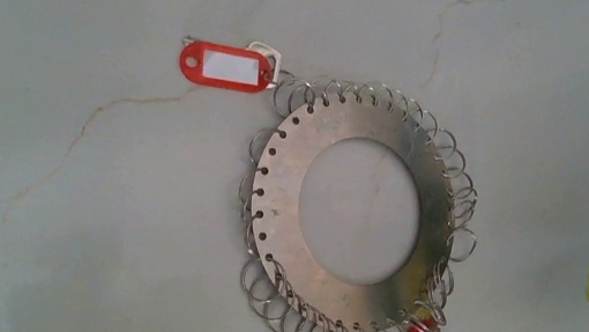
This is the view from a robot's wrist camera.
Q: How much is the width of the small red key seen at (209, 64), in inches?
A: 0.9
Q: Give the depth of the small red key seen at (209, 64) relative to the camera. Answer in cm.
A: 23.6
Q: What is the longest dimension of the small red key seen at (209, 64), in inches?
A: 1.9
